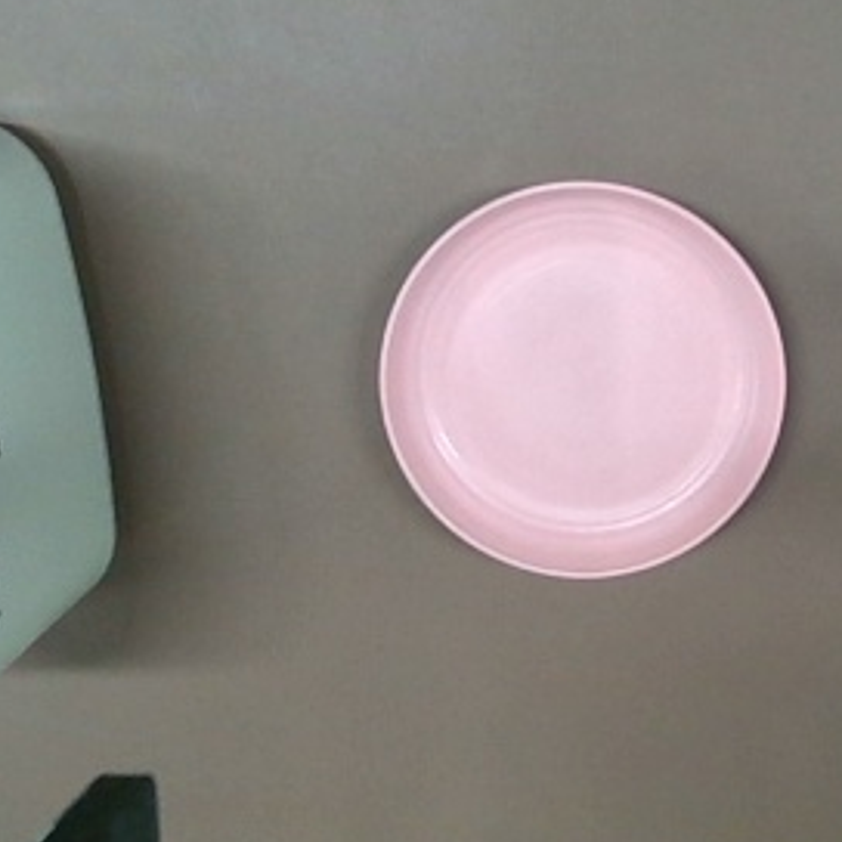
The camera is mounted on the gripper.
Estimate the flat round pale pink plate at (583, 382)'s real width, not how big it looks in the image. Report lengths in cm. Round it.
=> 20
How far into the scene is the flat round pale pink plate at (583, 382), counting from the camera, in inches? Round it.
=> 24
